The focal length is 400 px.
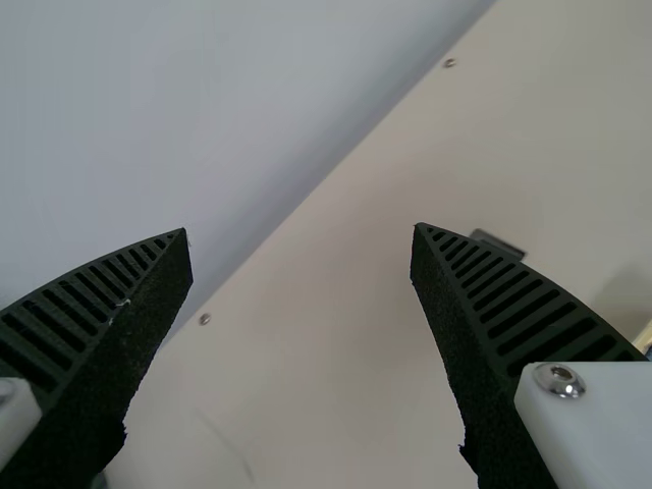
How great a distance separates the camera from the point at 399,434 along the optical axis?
0.31m

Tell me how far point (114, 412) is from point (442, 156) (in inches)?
16.76

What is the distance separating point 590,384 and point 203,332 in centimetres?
44.0

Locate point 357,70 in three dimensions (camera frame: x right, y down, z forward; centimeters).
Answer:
(4.1, -22.4, 52.9)

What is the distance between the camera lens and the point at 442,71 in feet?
1.75

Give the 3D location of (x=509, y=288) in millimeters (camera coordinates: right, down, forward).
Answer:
(44, 12, 95)

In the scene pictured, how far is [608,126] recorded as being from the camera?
15.01 inches

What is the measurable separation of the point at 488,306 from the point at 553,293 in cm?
1.6

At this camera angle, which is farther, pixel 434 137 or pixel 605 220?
pixel 434 137

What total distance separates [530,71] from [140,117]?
1.448ft

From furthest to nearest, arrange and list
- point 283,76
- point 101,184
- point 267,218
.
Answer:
point 267,218 → point 283,76 → point 101,184

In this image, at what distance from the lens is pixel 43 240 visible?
0.39 meters

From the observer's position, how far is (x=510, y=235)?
364mm

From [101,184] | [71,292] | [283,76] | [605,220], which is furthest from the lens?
[283,76]

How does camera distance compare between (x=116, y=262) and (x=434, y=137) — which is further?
(x=434, y=137)

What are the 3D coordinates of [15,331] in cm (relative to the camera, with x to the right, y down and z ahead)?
(-6.5, 1.9, 8.2)

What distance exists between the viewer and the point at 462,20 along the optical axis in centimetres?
57.7

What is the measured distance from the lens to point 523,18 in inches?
20.51

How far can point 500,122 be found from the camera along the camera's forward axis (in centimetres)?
44.2

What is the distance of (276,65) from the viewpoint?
0.46 meters

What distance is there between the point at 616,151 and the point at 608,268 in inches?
4.92

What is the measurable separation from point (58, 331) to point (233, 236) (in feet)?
1.47

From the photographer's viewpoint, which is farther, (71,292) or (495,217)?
(495,217)
